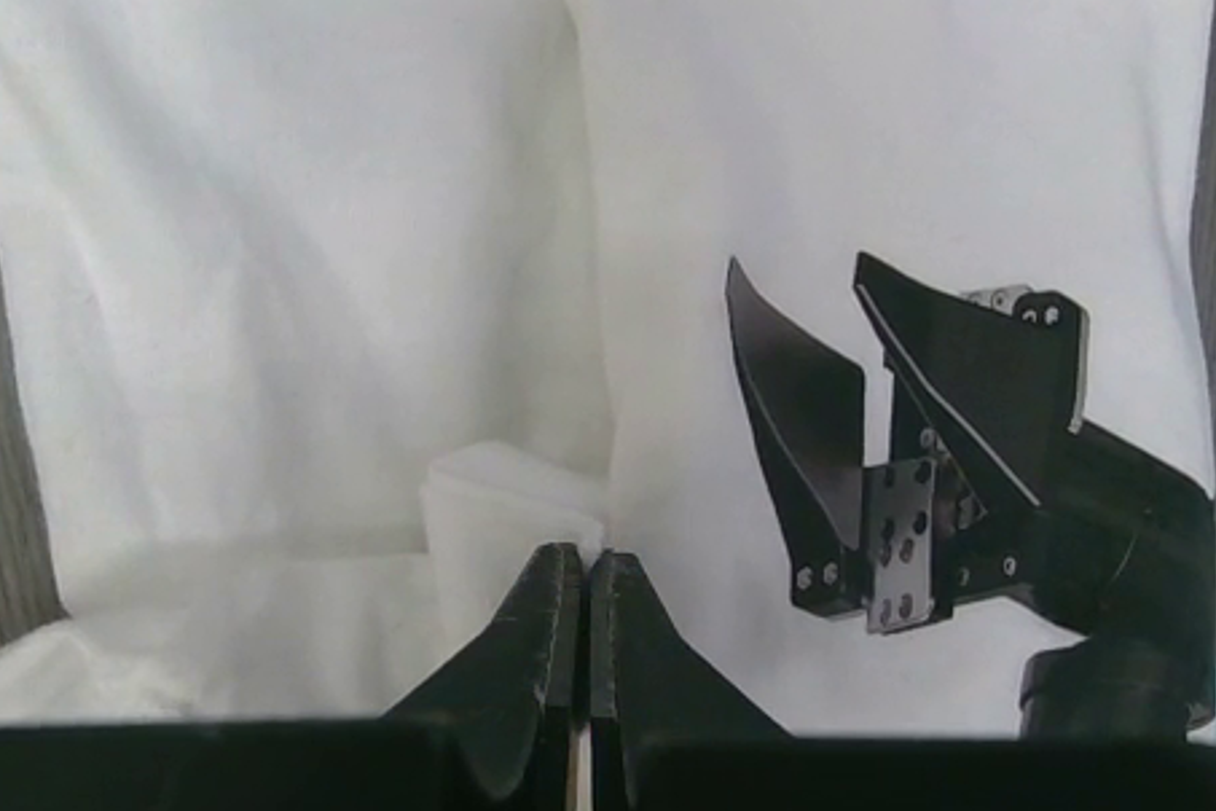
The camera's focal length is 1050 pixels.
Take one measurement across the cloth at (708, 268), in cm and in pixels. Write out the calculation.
Physical size ≈ 21.2 cm
Opposite edges: (4, 268), (1187, 268)
Size in pixels = 1187 − 4 = 1183 px
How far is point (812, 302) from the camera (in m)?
0.184
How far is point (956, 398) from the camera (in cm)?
19.1
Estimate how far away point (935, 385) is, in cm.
19.0
